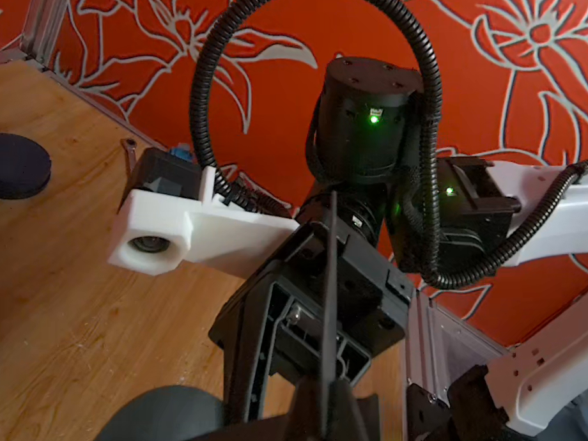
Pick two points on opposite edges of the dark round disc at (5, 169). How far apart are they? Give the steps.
Real span: about 7.8 cm
Endpoints: (2, 198), (11, 133)
Apparent span = sqrt((11 - 2)^2 + (198 - 133)^2) = 66 px
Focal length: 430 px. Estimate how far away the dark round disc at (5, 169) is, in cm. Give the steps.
Depth = focal length * real span / apparent span = 430 * 7.8 / 66 = 50.8 cm
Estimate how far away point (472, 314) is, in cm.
82.7
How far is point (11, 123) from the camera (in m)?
0.549
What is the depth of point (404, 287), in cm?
23.8
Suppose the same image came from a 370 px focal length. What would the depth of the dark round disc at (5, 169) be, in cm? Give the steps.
Depth = focal length * real span / apparent span = 370 * 7.8 / 66 = 43.7 cm
